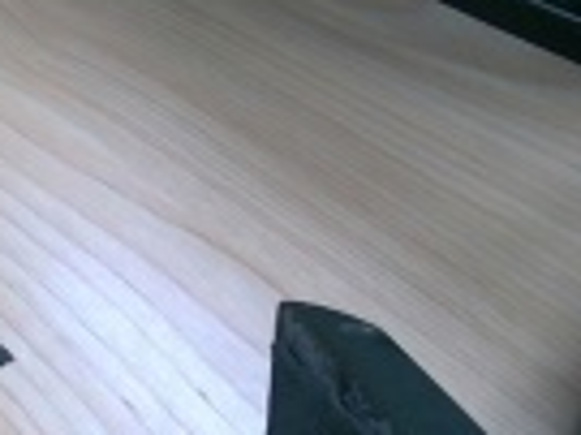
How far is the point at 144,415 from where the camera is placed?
0.216 metres

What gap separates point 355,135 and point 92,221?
0.238 ft

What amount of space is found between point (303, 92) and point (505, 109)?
51 millimetres

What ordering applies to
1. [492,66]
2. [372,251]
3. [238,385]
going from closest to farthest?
[238,385] < [372,251] < [492,66]

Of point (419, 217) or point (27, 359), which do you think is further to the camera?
point (419, 217)

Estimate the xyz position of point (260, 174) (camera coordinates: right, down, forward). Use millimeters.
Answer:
(-9, -11, 256)

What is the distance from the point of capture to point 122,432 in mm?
213

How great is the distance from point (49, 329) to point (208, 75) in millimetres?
90

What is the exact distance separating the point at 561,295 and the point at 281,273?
62mm

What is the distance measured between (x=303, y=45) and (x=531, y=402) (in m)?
0.121

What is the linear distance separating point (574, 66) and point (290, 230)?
0.284 feet

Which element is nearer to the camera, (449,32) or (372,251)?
(372,251)

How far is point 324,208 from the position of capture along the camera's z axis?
249 millimetres

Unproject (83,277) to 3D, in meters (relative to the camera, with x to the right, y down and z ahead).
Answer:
(-0.053, 0.015, 0.239)

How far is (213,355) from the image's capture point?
22.5 centimetres

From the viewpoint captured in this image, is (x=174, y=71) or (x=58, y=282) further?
(x=174, y=71)

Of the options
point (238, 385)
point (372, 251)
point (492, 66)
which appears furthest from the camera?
point (492, 66)

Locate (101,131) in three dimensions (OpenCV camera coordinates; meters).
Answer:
(-0.054, -0.025, 0.267)

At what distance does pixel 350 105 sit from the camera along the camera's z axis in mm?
268

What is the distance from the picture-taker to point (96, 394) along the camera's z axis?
21.9 cm

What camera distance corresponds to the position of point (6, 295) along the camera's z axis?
0.236 meters

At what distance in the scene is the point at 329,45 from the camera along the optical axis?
0.282m

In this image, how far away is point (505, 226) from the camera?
244 millimetres
